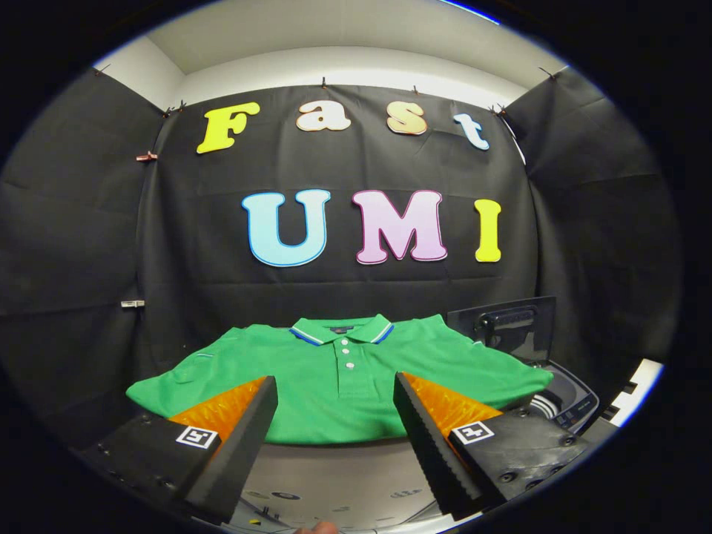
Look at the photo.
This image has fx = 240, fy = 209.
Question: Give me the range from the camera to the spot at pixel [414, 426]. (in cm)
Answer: ~9.4 cm

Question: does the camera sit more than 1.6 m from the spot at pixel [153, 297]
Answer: no

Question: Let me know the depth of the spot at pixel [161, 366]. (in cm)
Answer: ~61.8 cm

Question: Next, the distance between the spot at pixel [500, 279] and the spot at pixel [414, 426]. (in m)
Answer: ~1.064 m

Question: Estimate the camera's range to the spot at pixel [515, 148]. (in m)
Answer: ~0.962 m

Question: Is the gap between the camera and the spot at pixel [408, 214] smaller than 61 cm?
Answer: no

